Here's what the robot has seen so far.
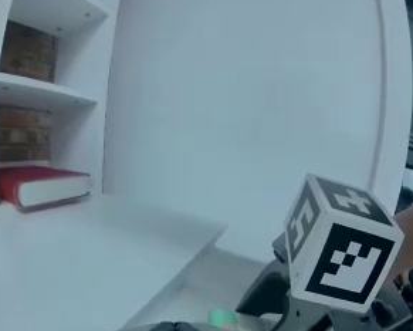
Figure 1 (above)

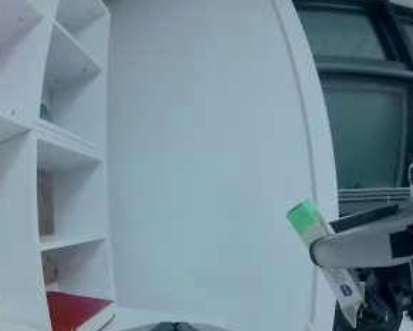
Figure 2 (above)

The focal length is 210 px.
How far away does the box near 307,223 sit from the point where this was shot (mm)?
about 188 millimetres
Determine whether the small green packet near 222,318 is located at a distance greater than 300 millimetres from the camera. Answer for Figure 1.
no
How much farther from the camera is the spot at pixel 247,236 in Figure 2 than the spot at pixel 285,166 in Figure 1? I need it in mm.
160 millimetres
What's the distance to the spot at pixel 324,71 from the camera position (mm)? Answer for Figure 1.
about 663 millimetres
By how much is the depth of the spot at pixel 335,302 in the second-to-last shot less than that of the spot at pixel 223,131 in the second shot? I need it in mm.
842 millimetres
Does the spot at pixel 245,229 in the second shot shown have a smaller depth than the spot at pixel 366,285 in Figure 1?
no
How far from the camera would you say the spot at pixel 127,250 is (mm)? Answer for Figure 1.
about 244 millimetres
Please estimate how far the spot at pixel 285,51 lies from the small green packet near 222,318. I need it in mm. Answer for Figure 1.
about 779 millimetres
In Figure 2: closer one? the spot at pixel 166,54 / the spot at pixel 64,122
the spot at pixel 64,122
